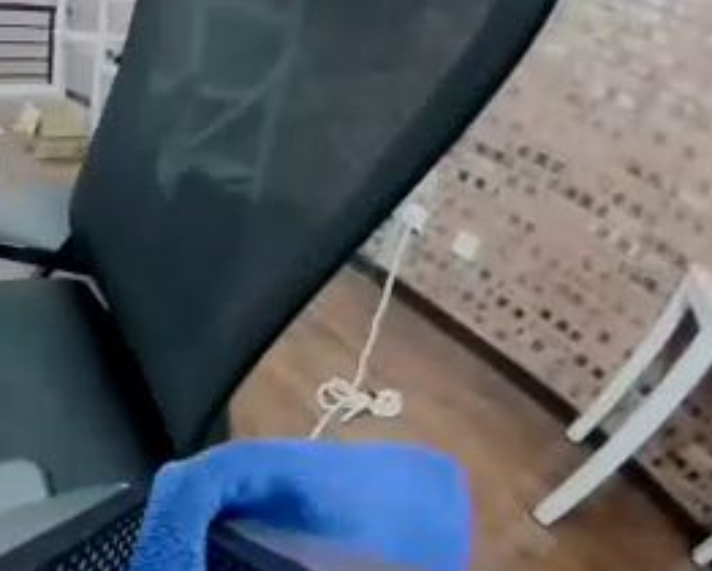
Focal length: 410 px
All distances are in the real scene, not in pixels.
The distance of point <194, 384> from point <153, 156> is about 22.5 centimetres.
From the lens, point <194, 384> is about 28.6 centimetres away.
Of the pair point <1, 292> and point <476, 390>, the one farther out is point <476, 390>.
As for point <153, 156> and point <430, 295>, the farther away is point <430, 295>.
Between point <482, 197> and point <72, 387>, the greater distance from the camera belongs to point <482, 197>.
